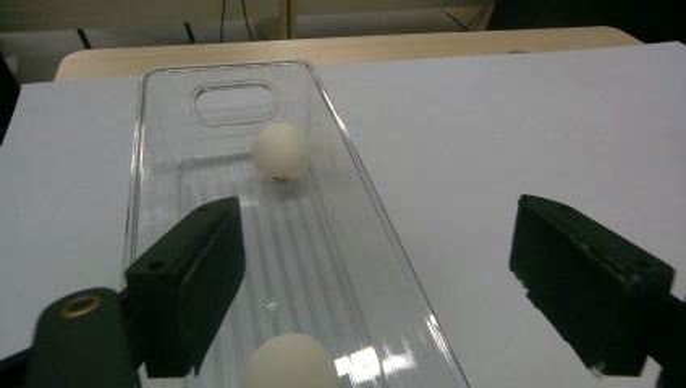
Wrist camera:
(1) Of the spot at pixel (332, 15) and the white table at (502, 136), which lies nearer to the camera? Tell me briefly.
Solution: Looks like the white table at (502, 136).
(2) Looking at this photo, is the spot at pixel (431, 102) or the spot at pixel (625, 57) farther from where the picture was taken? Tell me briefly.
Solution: Farther: the spot at pixel (625, 57)
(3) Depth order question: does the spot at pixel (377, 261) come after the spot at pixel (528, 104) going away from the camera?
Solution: No.
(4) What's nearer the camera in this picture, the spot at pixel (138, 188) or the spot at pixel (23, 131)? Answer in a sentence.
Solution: The spot at pixel (138, 188) is closer.
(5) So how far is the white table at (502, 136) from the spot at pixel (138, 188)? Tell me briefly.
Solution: Around 11.3 in.
